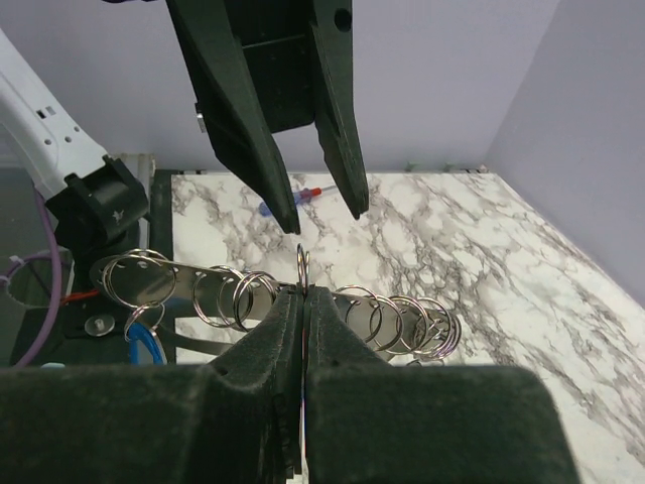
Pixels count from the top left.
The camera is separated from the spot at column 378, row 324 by 15.4 centimetres.
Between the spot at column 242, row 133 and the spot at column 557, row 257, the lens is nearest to the spot at column 242, row 133.
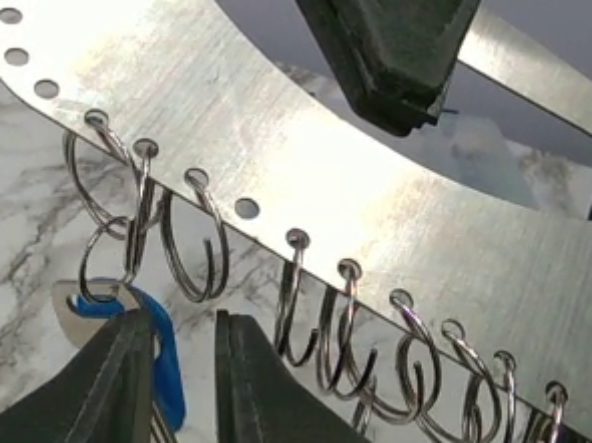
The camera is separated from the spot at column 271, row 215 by 13.4 centimetres.
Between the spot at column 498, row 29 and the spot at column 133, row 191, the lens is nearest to the spot at column 498, row 29.
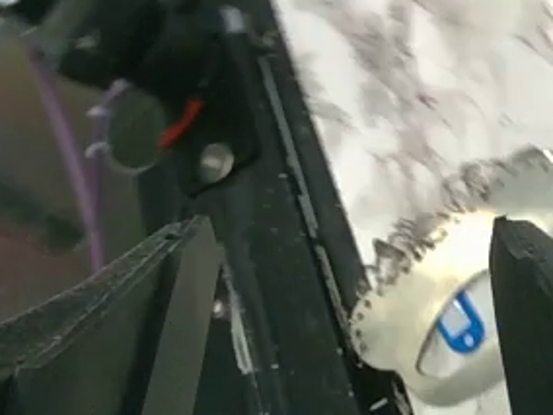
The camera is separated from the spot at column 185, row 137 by 57.3 centimetres.
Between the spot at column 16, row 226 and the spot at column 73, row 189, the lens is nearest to the spot at column 16, row 226.
